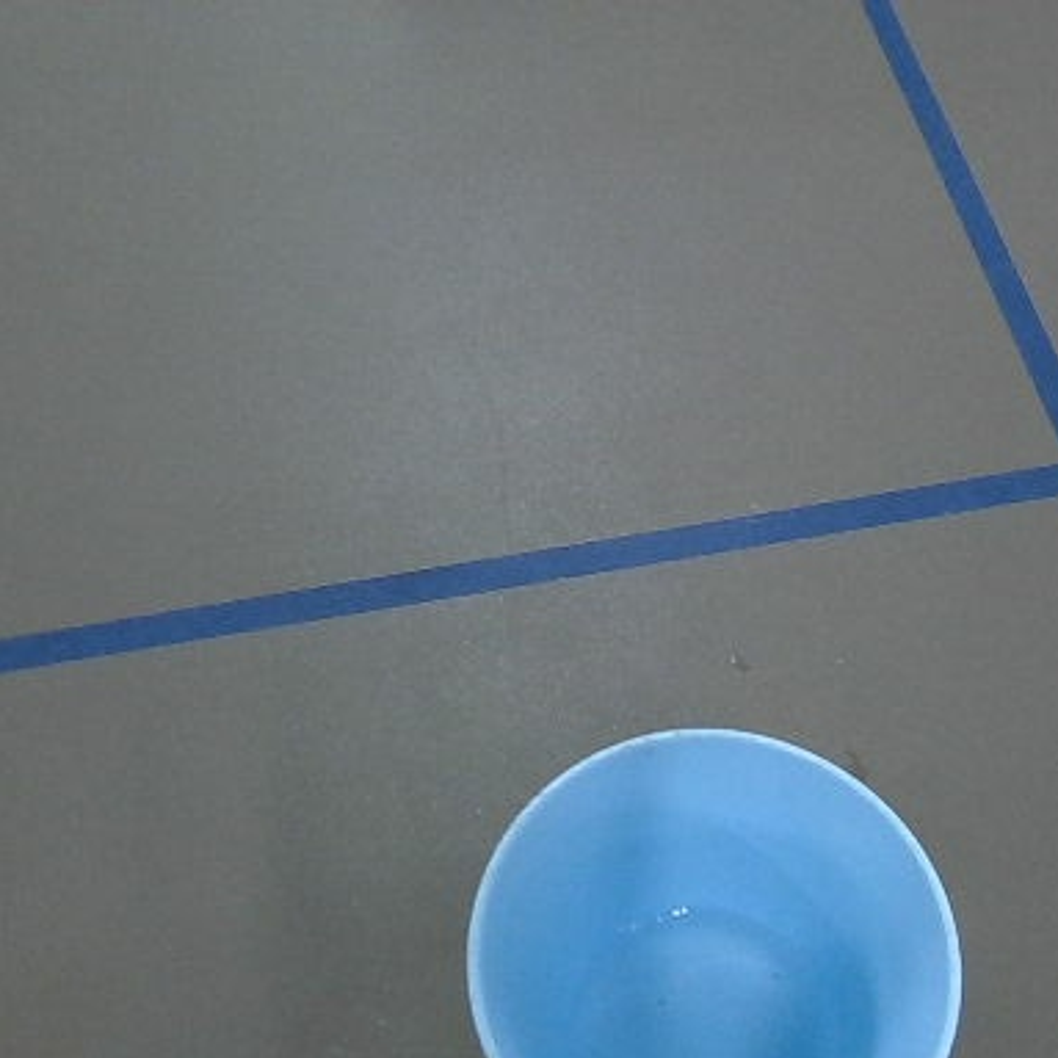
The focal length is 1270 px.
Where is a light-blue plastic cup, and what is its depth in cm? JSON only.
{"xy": [714, 968], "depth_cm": 27.7}
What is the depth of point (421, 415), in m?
0.36
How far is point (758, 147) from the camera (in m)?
0.42
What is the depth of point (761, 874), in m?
0.26
